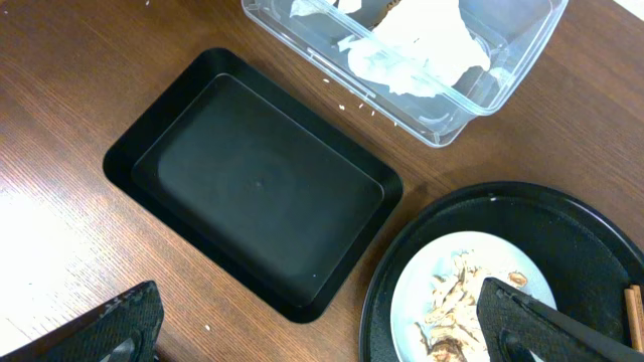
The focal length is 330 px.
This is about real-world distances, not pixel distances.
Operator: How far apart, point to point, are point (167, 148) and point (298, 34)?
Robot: 21.2 centimeters.
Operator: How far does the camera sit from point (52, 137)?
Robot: 36.8 centimeters.
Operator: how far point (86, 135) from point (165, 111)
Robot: 9.9 centimeters.
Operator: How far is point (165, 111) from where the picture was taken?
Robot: 36.4 centimeters.
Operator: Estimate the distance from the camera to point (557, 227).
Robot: 39.4 centimeters.
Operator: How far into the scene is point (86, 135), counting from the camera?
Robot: 37.1 centimeters.
